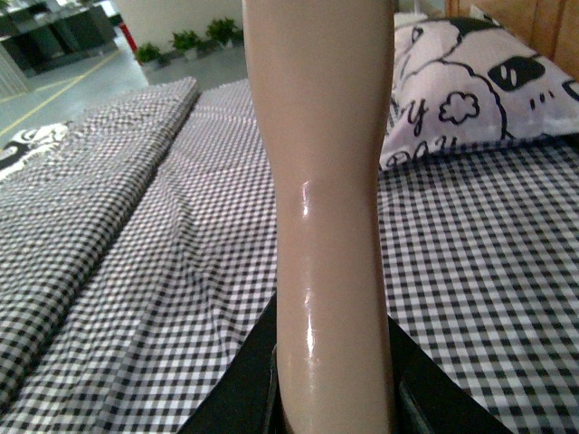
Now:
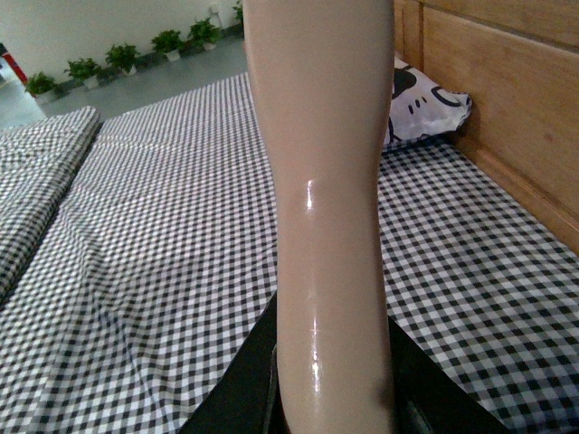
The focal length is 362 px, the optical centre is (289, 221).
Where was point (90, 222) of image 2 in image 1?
[183, 186]
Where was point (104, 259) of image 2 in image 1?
[194, 222]
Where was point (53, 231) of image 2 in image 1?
[152, 191]
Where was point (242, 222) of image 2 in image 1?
hidden
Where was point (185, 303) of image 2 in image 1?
[266, 275]
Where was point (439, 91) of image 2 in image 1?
[571, 85]
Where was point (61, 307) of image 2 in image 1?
[154, 261]
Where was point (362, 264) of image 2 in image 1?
moved
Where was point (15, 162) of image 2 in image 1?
[125, 124]
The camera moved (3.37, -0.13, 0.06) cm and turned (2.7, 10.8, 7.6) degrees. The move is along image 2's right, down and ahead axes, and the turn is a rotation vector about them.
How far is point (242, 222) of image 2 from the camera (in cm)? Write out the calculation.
Match in image 1: hidden, so can't triangulate
Estimated depth ≈ 74.0 cm
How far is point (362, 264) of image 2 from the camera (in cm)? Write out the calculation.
Match in image 1: it moved, so can't triangulate
Estimated depth ≈ 7.3 cm
